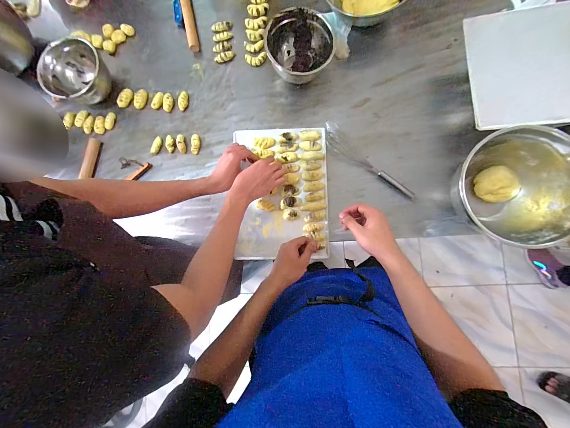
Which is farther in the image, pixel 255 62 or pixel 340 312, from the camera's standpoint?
pixel 255 62

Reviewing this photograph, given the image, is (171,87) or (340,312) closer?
(340,312)

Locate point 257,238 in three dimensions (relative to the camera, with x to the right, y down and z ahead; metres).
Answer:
(-0.074, 0.067, 0.644)

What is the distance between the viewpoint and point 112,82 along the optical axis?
27.87 inches

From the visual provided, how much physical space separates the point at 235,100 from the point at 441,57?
1.816 feet

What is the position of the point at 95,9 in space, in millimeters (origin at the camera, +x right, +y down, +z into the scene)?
(-626, -672, 790)

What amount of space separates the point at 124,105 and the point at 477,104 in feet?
2.991

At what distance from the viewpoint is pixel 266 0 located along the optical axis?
2.242 feet

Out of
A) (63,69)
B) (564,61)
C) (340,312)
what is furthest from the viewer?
(63,69)

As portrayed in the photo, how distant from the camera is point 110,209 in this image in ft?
1.445

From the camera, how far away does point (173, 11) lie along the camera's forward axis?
725mm

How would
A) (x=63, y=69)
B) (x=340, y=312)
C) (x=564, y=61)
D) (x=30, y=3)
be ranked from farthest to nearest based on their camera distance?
1. (x=30, y=3)
2. (x=63, y=69)
3. (x=564, y=61)
4. (x=340, y=312)

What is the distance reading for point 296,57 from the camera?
66.2 cm

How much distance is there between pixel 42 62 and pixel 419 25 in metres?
1.000

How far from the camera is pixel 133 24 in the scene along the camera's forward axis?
29.02 inches

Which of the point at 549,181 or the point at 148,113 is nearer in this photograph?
the point at 549,181

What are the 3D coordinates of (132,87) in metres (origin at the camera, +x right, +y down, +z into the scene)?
(-0.463, -0.383, 0.727)

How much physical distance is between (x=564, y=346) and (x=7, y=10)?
247.4cm

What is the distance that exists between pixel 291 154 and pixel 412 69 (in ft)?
1.289

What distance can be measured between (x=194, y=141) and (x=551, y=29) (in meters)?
0.845

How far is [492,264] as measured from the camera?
4.044ft

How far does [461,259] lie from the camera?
1.254 metres

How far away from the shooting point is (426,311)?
359 millimetres
